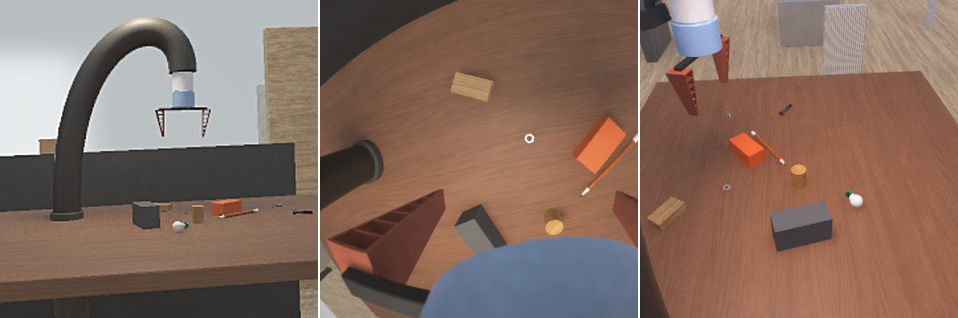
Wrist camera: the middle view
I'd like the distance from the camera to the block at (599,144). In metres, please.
Close to 0.253 m.
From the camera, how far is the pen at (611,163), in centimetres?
Maybe 27.7 cm.
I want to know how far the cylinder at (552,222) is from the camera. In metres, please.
About 0.290 m.
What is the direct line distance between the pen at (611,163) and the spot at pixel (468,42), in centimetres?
They're about 30.3 cm apart.
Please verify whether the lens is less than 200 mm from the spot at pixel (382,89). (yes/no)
No
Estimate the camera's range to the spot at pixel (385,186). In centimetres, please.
39.5 cm from the camera.
